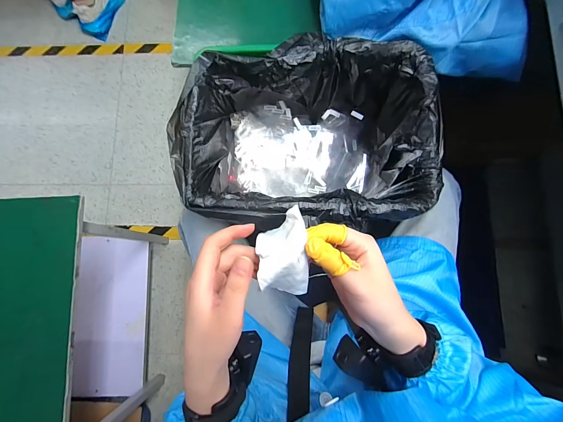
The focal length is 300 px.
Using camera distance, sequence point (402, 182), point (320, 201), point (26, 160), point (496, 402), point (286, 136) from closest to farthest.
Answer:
point (496, 402) → point (320, 201) → point (402, 182) → point (286, 136) → point (26, 160)

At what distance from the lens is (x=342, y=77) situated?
0.62m

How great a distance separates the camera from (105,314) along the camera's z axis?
978mm

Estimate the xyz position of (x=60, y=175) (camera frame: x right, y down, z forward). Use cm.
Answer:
(-84.8, -13.7, 115.8)

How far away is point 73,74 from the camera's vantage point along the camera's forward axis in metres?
1.22

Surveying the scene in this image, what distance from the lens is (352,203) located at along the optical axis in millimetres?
506

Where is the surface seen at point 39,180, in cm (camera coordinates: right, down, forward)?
(-92.6, -11.5, 115.9)

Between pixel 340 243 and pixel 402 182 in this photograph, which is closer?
pixel 340 243

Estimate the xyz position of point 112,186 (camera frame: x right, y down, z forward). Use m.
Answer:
(-0.639, -0.092, 1.140)

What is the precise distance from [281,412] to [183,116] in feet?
1.63

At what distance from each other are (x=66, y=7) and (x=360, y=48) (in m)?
1.30

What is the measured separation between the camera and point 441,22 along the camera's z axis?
1.801ft

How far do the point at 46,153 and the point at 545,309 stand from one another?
1.82 metres

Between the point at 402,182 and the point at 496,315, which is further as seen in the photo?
the point at 496,315

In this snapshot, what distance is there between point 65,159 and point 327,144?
103.0 centimetres

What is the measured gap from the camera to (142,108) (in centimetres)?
117.5

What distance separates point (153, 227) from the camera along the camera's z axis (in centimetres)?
110.4

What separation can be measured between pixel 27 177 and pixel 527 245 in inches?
72.20

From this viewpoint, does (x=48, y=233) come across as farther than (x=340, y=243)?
Yes

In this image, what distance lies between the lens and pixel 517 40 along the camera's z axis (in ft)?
1.75

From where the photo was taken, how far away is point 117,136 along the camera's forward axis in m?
1.17

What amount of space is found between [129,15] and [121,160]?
0.63 metres

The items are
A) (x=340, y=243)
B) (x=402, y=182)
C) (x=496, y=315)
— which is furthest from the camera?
(x=496, y=315)
